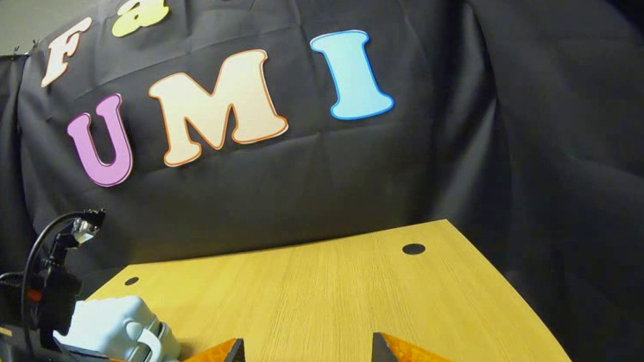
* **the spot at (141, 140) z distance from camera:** 70 centimetres.
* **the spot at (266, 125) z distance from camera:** 73 centimetres.
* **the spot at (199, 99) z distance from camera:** 70 centimetres.
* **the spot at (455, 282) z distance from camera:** 46 centimetres.
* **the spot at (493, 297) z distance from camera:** 38 centimetres.
